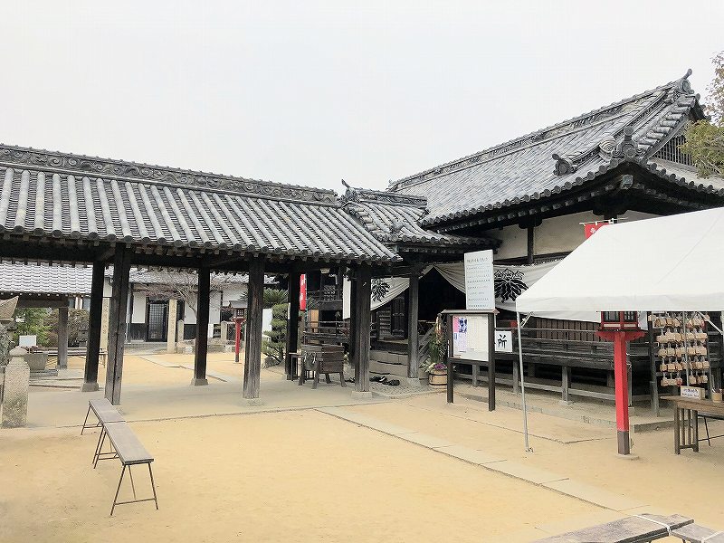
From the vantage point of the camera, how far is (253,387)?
1068 centimetres

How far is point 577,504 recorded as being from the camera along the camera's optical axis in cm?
530

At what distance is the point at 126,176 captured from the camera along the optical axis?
11.4 metres

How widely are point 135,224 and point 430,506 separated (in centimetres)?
707

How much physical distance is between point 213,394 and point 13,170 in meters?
6.08

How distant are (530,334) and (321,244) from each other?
5.21m

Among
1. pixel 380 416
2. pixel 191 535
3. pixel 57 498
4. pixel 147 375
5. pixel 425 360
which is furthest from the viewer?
pixel 147 375

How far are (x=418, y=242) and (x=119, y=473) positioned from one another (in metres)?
8.13

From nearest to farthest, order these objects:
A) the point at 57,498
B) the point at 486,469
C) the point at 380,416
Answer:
1. the point at 57,498
2. the point at 486,469
3. the point at 380,416

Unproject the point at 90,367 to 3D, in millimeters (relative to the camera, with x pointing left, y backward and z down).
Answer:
(6215, -12273, 2210)

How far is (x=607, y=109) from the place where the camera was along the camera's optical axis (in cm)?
1495

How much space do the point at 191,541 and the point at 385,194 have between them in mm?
12033

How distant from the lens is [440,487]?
5828 millimetres

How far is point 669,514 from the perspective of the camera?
5023 millimetres

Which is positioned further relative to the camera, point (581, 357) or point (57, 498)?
point (581, 357)

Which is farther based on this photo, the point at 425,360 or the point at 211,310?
the point at 211,310

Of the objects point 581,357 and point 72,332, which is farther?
point 72,332

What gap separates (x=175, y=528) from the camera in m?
4.51

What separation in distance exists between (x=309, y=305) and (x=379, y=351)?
24.2ft

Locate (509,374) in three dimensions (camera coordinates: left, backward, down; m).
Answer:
(-3.46, -12.59, 2.42)

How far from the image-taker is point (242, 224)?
35.8ft

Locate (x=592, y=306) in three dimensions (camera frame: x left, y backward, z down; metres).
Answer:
(-2.84, -6.61, 0.43)

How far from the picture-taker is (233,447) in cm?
744
